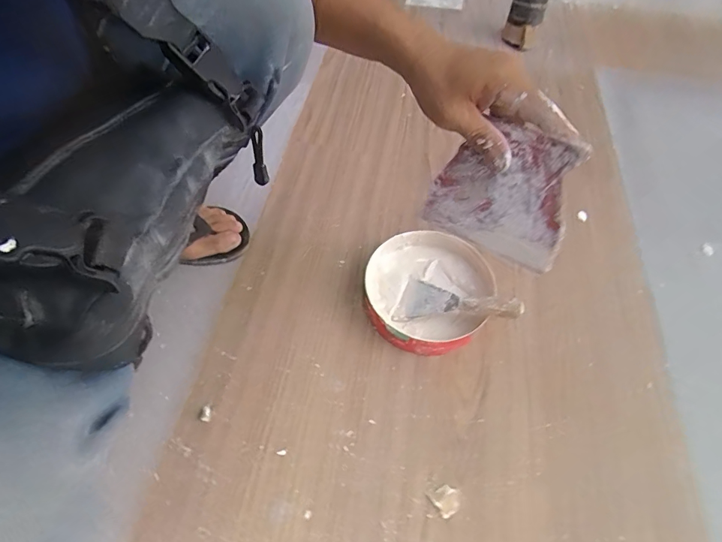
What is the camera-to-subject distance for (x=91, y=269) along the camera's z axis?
0.181 m

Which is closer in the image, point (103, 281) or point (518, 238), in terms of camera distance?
point (103, 281)

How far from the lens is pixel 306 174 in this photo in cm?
75.5

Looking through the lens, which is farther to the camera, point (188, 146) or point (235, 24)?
point (235, 24)

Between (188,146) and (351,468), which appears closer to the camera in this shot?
(188,146)

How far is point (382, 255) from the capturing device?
636 millimetres

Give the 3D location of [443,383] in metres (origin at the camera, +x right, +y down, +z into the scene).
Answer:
(0.106, 0.145, 0.560)

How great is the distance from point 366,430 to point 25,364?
1.299 ft

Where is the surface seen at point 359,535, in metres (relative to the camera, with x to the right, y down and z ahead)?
(-0.001, 0.283, 0.465)

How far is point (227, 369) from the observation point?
560mm

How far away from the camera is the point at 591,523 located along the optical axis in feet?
1.568

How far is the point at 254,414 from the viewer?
0.530 meters

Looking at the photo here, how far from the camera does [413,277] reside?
2.097 ft

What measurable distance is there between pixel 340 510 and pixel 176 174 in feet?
1.299

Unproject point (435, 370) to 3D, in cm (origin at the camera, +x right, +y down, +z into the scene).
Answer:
(9.8, 13.0, 56.9)

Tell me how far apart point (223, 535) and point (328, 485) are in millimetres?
119

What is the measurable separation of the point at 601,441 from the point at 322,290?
40.8 centimetres

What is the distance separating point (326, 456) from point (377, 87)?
2.436 feet

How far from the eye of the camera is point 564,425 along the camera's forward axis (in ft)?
1.766

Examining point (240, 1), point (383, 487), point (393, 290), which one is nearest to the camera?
point (240, 1)

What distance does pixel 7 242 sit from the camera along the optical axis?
16.6 centimetres

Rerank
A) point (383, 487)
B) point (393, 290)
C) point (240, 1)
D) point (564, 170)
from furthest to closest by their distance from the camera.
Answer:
1. point (393, 290)
2. point (383, 487)
3. point (564, 170)
4. point (240, 1)

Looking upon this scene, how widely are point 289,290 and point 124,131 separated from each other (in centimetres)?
40.2
